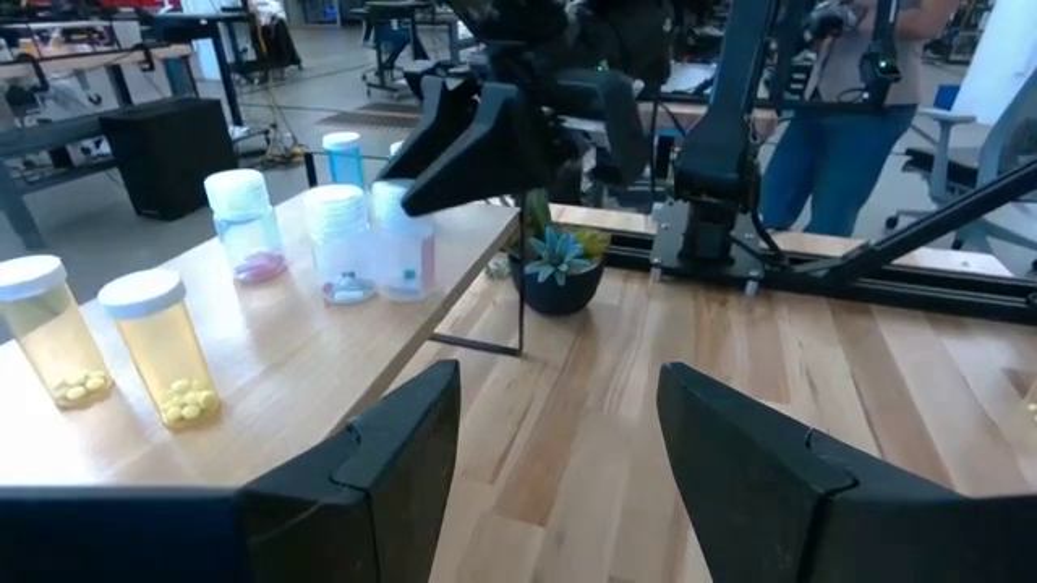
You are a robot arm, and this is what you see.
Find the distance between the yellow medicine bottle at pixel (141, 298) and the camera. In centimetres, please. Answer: 18.9 centimetres
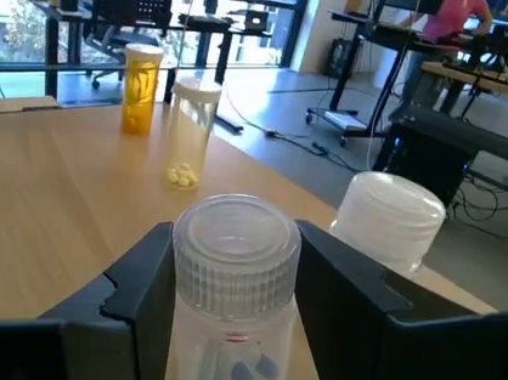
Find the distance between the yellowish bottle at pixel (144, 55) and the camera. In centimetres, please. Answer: 26.0 centimetres
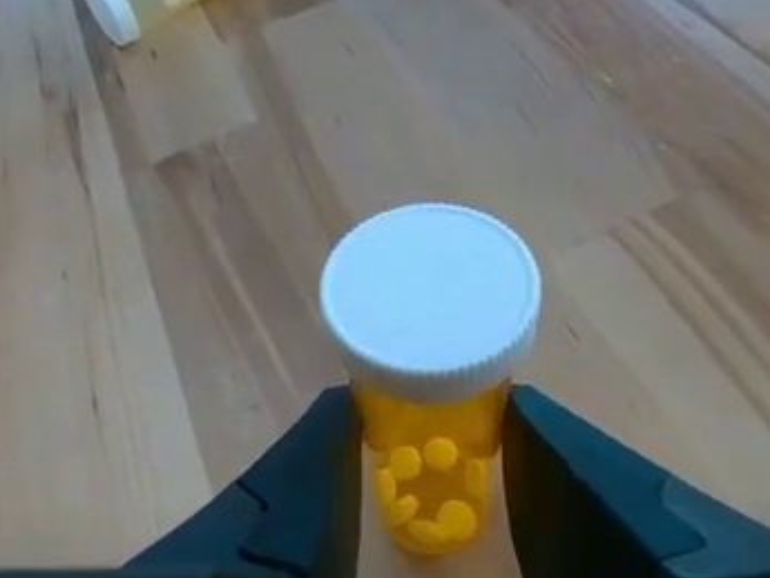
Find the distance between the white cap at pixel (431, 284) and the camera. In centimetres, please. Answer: 8.8 centimetres
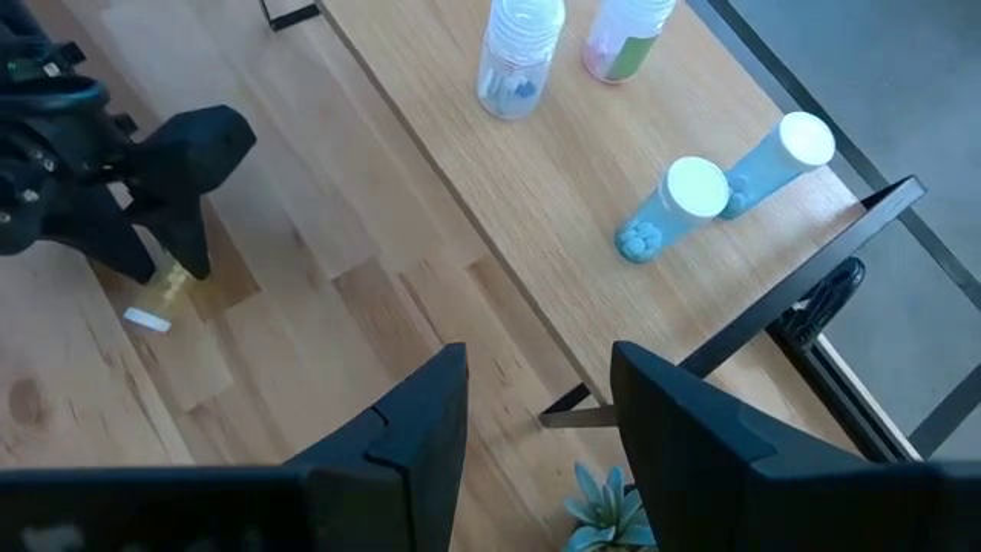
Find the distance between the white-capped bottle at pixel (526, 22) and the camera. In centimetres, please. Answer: 21.1 centimetres
